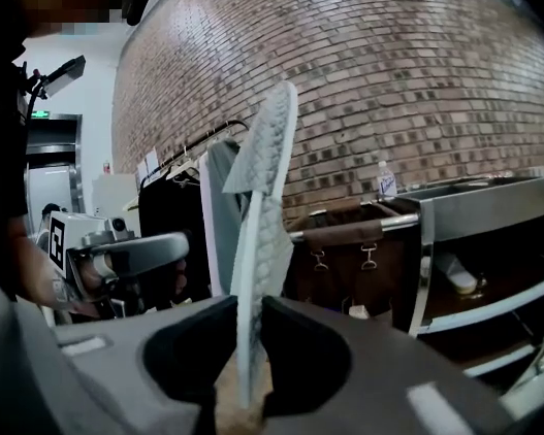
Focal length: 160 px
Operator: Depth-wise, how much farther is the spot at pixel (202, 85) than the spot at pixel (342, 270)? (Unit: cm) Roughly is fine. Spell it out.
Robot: Fifty-one centimetres
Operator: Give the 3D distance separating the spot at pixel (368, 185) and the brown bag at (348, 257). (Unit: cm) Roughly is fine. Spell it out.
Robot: Forty-eight centimetres
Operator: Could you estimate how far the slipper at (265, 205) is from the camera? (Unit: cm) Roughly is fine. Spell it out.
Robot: Ten centimetres
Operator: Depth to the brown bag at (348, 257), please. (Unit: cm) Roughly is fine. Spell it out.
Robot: Thirty-one centimetres
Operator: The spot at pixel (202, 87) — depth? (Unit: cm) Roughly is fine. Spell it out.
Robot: Eighty-five centimetres
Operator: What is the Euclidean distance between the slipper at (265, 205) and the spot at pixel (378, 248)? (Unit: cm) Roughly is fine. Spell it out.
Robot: Twenty-nine centimetres
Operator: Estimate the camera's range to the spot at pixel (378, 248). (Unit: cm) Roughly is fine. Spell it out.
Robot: Twenty-eight centimetres
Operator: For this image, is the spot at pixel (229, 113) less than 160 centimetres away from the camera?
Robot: Yes
